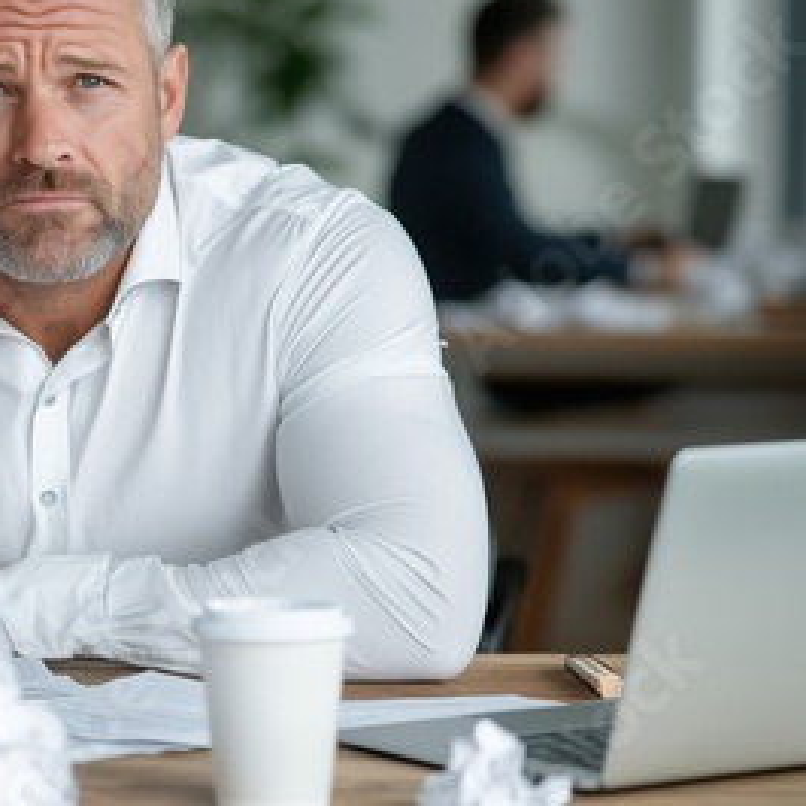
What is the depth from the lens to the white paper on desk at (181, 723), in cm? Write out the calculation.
Opposite edges: (63, 720), (550, 701)
Real span across the view ~ 26.0 cm
Span in the image = sqrt((550 - 63)**2 + (720 - 701)**2) = 487 px
Focal length ~ 3830 px
Distance from the camera = focal length * real span / span in the image = 3830 * 26.0 / 487 = 204.5 cm
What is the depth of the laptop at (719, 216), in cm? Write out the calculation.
Opposite edges: (716, 176), (716, 249)
Real span across the view ~ 14.4 cm
Span in the image = 249 - 176 = 73 px
Distance from the camera = focal length * real span / span in the image = 3830 * 14.4 / 73 = 755.5 cm
